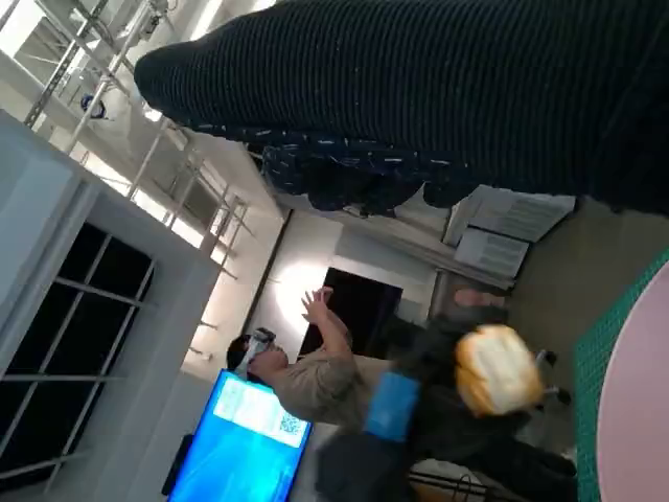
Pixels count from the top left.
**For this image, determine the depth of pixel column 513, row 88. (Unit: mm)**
78

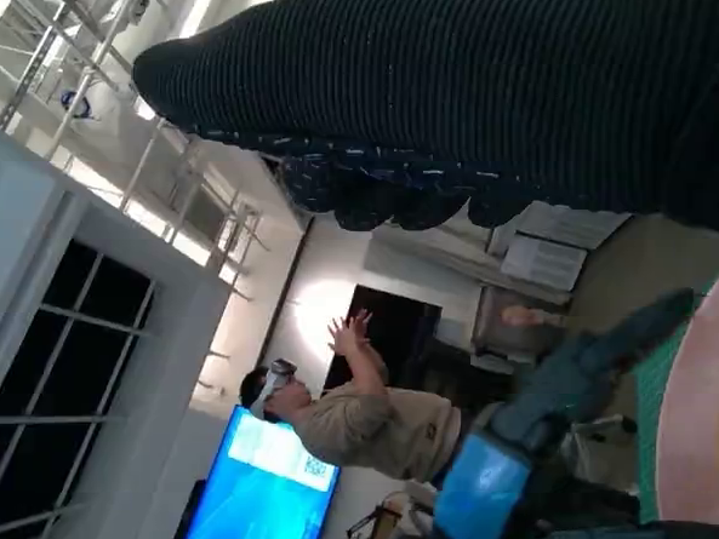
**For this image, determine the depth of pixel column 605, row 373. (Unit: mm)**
212

